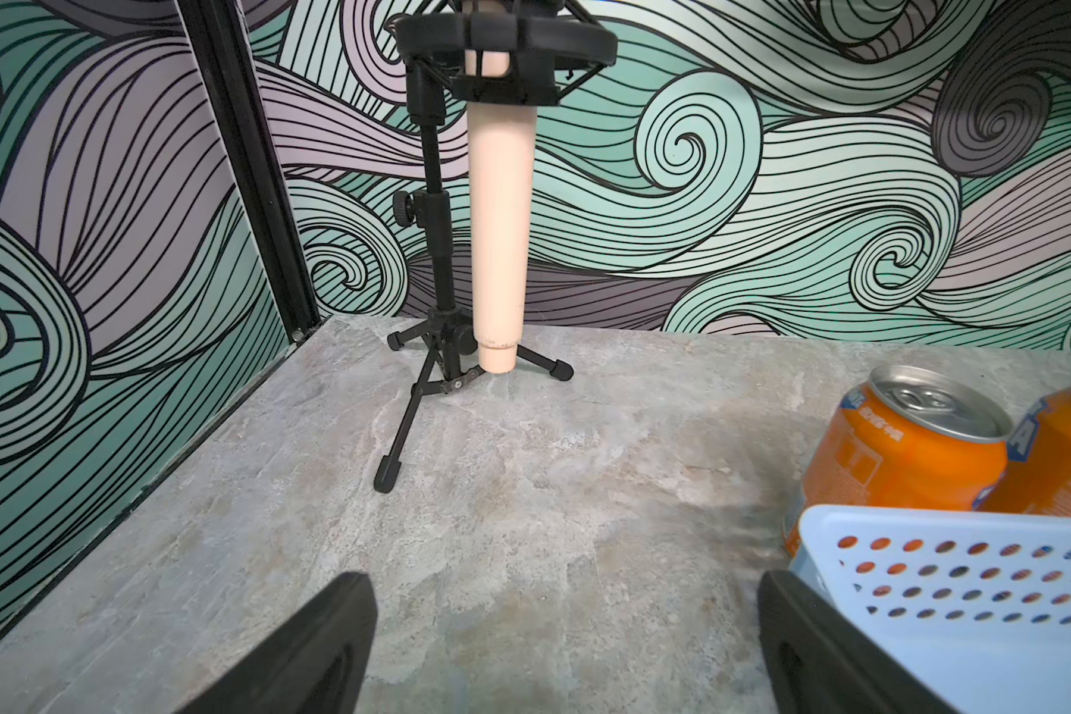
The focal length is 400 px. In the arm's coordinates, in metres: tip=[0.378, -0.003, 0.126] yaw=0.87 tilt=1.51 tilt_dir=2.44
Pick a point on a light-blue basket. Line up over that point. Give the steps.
Light-blue basket: at (988, 573)
Where the gripper would land: below the picture
Offset right in the picture ≈ 0.199 m
Offset up in the picture ≈ 0.057 m
Picture right, in the arm's axes = (cos(yaw), sin(yaw)) = (cos(0.87), sin(0.87)) = (0.645, 0.764)
Picture up, in the arm's axes = (-sin(yaw), cos(yaw)) = (-0.764, 0.645)
Move = offset right · picture right + offset up · picture up = 0.199 · (0.645, 0.764) + 0.057 · (-0.764, 0.645) = (0.085, 0.189) m
New position = tip + move = (0.378, -0.003) + (0.085, 0.189) = (0.463, 0.186) m
Distance to move = √(0.085² + 0.189²) = 0.207 m
Lined up before moving (within 0.02 m)? 0.207 ≥ 0.02, so no
